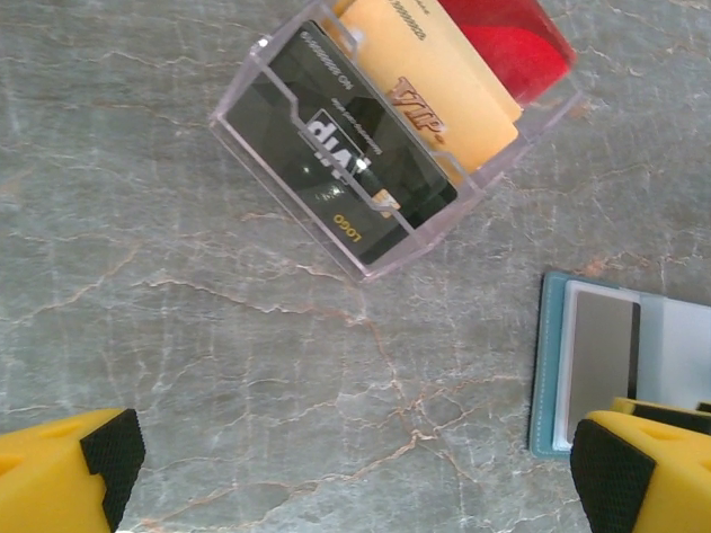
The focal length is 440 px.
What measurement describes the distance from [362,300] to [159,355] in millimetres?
94

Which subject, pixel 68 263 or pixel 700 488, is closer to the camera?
pixel 700 488

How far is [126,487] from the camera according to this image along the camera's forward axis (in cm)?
8.9

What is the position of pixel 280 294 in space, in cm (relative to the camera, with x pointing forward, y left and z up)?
(20.4, 3.5, -1.3)

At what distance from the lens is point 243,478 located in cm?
19.3

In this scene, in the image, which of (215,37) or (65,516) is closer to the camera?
(65,516)

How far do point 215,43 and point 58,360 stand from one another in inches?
6.00

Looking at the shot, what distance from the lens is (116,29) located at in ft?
0.616

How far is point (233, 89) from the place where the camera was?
0.621 ft

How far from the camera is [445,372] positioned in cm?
23.2

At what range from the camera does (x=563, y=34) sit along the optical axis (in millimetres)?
280

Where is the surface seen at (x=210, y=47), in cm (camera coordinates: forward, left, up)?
(20.1, 6.7, 10.0)

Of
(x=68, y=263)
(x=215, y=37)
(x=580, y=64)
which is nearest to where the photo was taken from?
(x=68, y=263)

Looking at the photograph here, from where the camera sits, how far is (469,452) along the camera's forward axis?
233 mm

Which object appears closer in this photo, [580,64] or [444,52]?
[444,52]

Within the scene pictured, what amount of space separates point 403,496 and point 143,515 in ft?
0.388

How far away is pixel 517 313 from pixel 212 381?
167 millimetres

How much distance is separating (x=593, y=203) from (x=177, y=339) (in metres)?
0.252

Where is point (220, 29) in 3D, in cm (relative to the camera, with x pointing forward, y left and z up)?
(20.3, 6.3, 11.0)

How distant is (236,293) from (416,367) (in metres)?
0.097

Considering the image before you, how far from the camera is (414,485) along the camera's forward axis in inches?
8.70

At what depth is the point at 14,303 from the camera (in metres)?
0.168

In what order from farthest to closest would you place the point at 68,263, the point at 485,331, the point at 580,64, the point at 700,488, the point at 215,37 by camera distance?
1. the point at 580,64
2. the point at 485,331
3. the point at 215,37
4. the point at 68,263
5. the point at 700,488
